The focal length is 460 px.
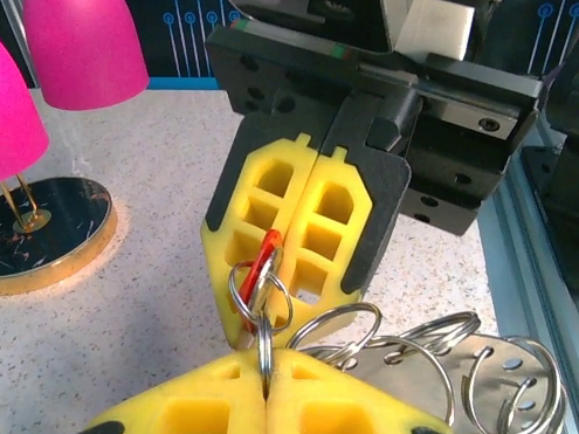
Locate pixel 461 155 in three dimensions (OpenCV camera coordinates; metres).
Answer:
(0.053, -0.019, 0.144)

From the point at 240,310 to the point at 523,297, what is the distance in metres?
0.311

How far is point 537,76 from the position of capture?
65.7 centimetres

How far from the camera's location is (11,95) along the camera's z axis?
0.840ft

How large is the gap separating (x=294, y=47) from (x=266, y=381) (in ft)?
0.334

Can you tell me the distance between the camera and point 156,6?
68.8cm

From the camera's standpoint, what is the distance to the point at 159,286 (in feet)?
1.244

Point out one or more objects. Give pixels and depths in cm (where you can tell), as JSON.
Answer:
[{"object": "small split ring", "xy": [264, 353]}, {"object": "red key", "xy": [266, 255], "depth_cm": 12.2}]

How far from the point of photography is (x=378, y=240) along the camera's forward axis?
123 millimetres

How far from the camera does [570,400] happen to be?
295 millimetres

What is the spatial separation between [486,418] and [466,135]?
0.266ft

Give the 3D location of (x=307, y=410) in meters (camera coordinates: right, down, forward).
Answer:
(0.003, 0.030, 0.072)

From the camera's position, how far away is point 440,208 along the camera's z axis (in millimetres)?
165

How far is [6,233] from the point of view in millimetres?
412

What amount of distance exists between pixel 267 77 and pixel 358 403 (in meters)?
0.104

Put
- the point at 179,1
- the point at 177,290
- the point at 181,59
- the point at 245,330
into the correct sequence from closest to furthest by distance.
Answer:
the point at 245,330
the point at 177,290
the point at 179,1
the point at 181,59

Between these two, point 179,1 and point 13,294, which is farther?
point 179,1

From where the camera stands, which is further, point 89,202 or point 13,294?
point 89,202
